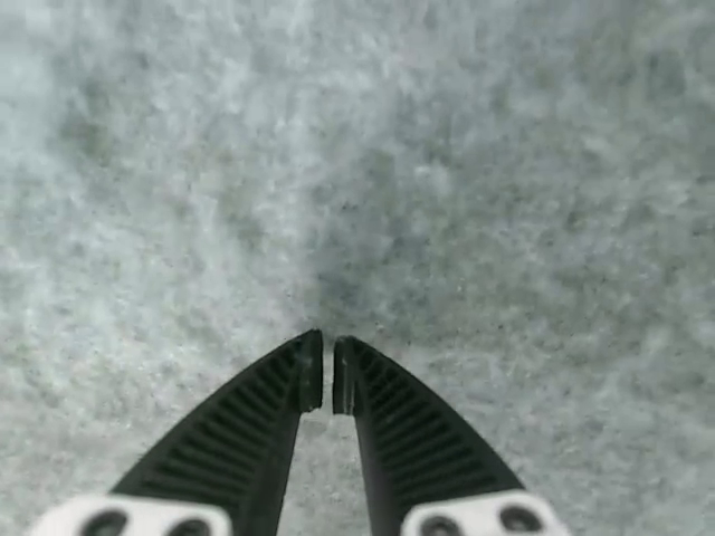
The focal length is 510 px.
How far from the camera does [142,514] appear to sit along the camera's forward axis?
72mm

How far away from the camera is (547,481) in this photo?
5.59 inches

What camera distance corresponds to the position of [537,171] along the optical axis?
109 millimetres

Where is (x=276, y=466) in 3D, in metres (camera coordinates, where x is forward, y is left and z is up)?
(0.093, 0.014, -0.037)

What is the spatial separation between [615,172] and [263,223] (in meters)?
0.077

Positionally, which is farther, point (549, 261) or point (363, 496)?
point (363, 496)

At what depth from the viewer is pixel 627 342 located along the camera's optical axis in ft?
0.407

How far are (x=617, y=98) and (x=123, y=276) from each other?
115mm

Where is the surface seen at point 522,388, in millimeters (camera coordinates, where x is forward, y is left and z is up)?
(130, -43, -32)

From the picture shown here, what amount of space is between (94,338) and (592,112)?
126 millimetres

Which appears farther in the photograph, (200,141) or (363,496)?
(363,496)

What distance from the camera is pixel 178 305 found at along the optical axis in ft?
0.406

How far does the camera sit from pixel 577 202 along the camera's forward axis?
111 mm

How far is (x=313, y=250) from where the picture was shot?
117 millimetres

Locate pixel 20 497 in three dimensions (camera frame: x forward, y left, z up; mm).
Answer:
(148, 97, -69)

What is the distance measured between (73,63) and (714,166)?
0.444ft

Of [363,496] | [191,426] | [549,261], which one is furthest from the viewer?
[363,496]

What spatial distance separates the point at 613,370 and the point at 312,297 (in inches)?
3.04

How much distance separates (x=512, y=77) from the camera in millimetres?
102

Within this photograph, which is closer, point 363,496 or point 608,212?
point 608,212

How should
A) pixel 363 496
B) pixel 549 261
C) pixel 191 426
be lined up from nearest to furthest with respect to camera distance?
pixel 191 426 → pixel 549 261 → pixel 363 496

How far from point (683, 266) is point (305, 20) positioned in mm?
99

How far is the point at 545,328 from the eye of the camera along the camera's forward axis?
123 mm
